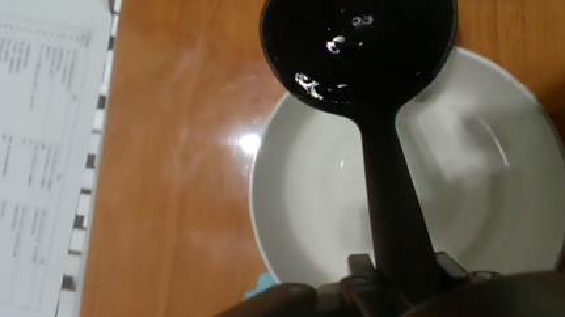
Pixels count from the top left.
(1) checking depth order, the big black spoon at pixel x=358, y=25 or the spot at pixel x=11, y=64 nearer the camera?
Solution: the big black spoon at pixel x=358, y=25
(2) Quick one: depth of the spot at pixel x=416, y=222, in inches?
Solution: 6.6 inches
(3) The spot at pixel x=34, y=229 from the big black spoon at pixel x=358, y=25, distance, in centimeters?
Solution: 32.4 centimeters
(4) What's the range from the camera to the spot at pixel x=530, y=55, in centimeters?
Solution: 40.6 centimeters
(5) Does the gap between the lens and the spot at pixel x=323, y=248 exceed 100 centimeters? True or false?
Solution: false
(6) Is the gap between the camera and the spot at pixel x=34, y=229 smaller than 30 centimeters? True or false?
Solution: false
